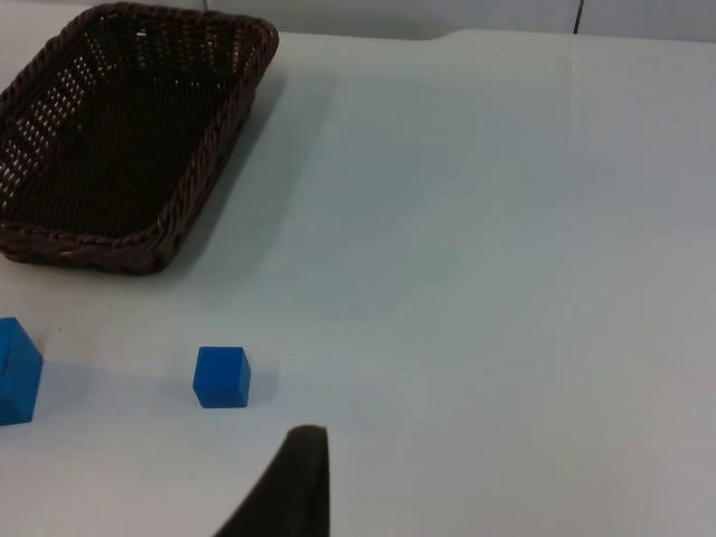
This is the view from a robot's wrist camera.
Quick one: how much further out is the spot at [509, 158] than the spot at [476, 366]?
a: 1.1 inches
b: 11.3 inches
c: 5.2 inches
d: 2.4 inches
c
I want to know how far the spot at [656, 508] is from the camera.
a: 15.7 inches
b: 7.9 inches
a
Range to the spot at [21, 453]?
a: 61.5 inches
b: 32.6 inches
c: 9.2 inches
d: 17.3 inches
d
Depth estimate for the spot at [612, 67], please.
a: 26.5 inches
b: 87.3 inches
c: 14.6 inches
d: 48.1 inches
a
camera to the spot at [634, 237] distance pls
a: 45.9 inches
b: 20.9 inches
b
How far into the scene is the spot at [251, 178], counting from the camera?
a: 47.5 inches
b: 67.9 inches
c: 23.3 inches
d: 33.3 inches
c
